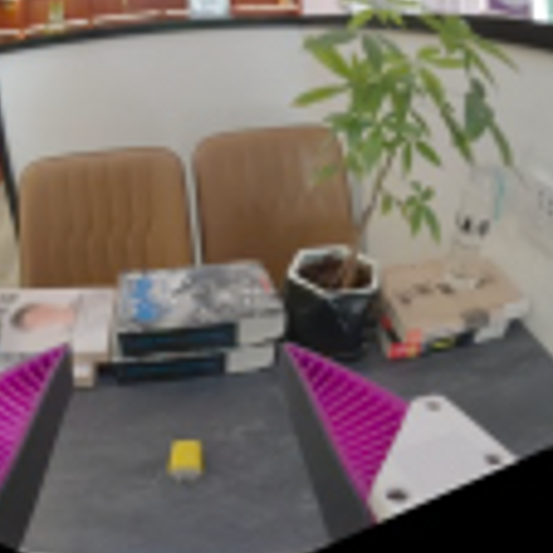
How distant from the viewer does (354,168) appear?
1.665ft

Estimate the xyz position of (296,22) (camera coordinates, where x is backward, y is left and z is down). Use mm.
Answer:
(-1332, -111, -880)

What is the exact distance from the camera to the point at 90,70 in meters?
1.227

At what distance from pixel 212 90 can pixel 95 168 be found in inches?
26.02

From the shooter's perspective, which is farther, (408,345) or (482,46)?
(408,345)

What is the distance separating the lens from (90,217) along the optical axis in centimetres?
92.1

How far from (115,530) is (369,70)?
21.98 inches

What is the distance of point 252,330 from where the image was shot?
0.530 m

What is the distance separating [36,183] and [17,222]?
721mm

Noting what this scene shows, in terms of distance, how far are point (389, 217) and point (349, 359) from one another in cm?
64.9

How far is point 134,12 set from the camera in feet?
12.277

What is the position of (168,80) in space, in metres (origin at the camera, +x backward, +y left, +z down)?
(-1.317, 0.351, -0.664)

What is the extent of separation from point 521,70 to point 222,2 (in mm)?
1176

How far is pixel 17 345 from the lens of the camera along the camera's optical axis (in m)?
0.484

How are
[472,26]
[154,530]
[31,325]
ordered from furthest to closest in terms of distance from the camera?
[472,26] > [31,325] > [154,530]

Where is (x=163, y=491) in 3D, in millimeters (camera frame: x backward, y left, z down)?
(-393, 98, 229)

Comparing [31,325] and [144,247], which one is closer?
[31,325]

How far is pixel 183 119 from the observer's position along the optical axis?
1395 millimetres

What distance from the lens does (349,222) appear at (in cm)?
117.6

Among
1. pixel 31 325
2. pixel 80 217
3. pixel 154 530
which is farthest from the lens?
pixel 80 217

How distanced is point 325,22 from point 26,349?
1.207 m

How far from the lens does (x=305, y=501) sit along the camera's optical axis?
1.290 feet

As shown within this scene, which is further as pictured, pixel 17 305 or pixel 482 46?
pixel 17 305
